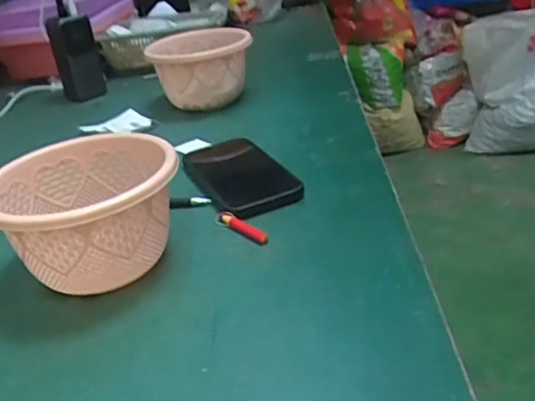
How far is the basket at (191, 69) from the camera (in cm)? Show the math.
Edge pixels: (143, 53), (246, 53)
Real span parallel to the image plane ~ 15.2 cm
Span in pixels = 246 - 143 = 103 px
Focal length ~ 560 px
Depth = focal length * real span / span in pixels = 560 * 15.2 / 103 = 82.6 cm
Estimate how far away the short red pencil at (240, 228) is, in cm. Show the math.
Edge pixels: (218, 214), (268, 241)
Real span parallel to the image plane ~ 4.9 cm
Span in pixels = sqrt((268 - 218)**2 + (241 - 214)**2) = 57 px
Depth = focal length * real span / span in pixels = 560 * 4.9 / 57 = 48.1 cm
